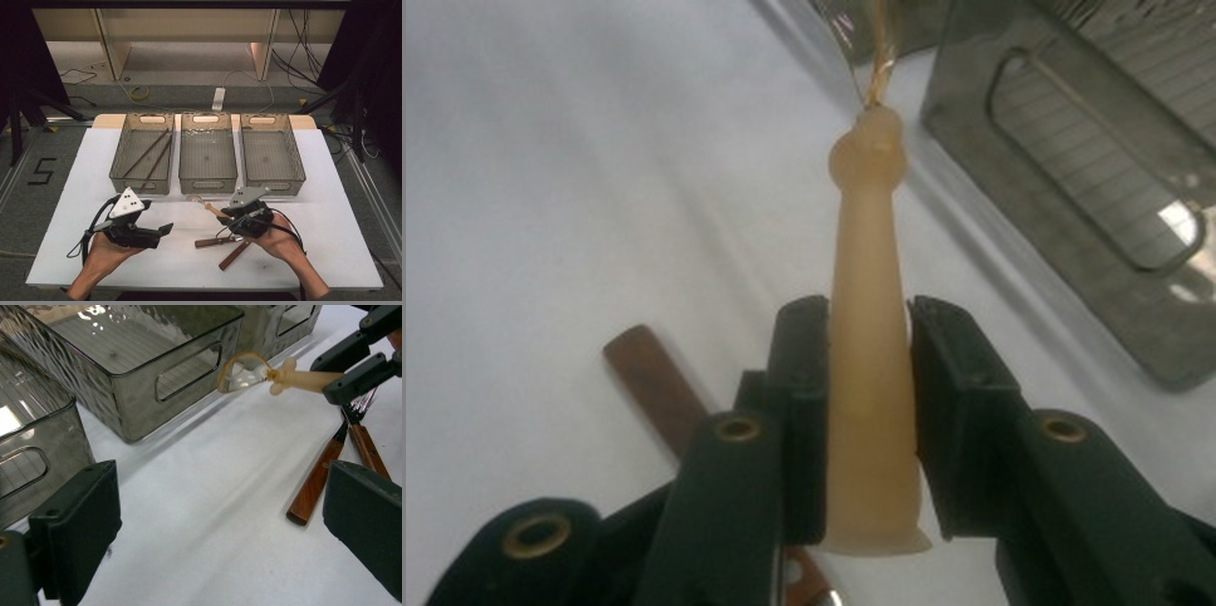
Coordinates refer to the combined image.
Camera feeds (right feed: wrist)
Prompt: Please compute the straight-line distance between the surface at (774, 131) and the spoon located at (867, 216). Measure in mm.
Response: 158 mm

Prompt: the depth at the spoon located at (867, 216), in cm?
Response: 8.8 cm

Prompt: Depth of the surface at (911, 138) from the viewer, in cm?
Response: 23.5 cm

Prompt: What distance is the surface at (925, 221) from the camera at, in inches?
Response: 8.5 in

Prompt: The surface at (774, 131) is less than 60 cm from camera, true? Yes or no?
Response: Yes

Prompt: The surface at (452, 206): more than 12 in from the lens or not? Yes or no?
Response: No

